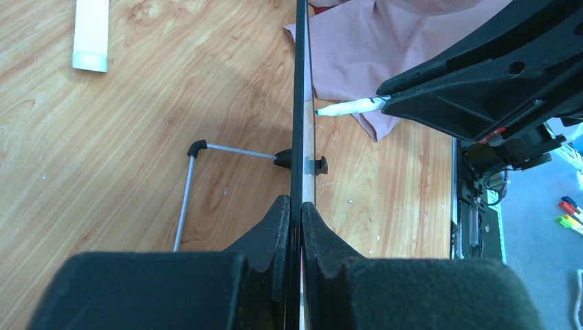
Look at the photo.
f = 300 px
* **the white marker at pixel (369, 104) distance (gripper tips):** 0.105m
